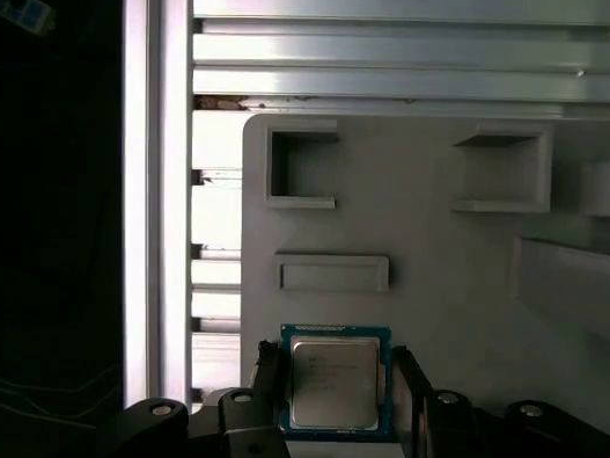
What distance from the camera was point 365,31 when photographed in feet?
0.78

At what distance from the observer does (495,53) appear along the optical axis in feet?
0.77

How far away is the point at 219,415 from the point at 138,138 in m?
0.18

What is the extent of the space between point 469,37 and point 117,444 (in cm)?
23.8

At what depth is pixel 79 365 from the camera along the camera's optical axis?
1134 millimetres

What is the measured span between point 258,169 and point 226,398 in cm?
14.3

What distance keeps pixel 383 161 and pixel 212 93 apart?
98mm

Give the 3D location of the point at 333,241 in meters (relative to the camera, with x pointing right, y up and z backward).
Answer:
(0.015, -0.007, -0.239)

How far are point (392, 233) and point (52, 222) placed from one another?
108.4cm

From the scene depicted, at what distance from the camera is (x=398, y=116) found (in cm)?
23.3

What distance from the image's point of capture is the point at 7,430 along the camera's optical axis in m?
1.16

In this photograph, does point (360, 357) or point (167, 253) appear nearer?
point (360, 357)

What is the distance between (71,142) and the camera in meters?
1.09

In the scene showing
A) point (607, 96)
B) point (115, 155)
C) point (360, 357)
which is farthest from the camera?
point (115, 155)

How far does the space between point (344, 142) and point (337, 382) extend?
0.13m

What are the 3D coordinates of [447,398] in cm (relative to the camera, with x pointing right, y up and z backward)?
(3.5, -4.1, -11.2)

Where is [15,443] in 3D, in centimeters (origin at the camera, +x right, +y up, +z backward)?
(-72.1, -53.4, -115.9)

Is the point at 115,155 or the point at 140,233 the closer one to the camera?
the point at 140,233

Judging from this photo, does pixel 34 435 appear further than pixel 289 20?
Yes

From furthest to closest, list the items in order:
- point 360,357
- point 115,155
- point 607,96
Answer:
point 115,155
point 607,96
point 360,357

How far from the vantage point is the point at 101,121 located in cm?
108.4

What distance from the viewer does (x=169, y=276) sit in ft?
0.83

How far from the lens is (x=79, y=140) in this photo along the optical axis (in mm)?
1087
